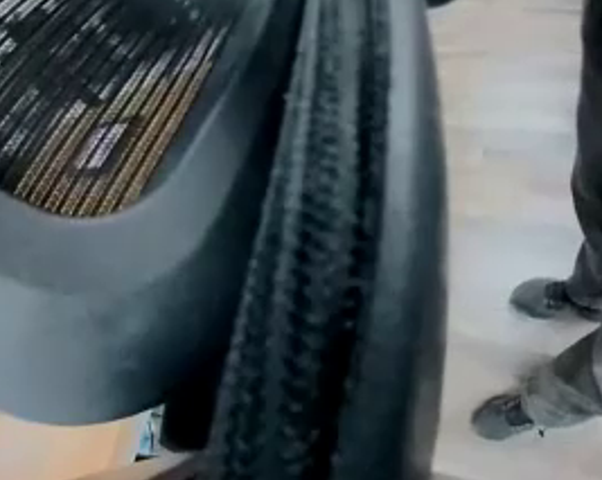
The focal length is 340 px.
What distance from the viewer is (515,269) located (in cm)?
95.6

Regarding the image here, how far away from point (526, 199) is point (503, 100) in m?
0.486

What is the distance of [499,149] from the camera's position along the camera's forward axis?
117.1cm

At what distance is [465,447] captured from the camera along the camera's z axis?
0.770 meters

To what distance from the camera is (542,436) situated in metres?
0.707

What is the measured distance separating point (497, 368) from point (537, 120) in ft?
3.077

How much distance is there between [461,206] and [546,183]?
1.006 ft

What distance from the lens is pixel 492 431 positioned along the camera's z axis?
0.733 m

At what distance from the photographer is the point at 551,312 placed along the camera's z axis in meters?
0.821

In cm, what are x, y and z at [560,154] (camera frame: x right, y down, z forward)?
(91.1, -32.5, 107.1)

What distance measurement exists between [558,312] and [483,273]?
243mm

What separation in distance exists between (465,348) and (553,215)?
52.3cm

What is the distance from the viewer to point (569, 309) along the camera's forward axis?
2.751 feet

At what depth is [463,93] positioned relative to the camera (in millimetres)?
1360

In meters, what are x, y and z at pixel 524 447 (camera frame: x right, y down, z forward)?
(0.601, 0.514, 0.712)

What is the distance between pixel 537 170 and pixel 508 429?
85.0 centimetres

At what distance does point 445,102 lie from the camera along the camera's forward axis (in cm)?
136.8

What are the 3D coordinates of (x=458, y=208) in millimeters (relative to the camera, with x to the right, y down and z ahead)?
(535, -116, 1128)
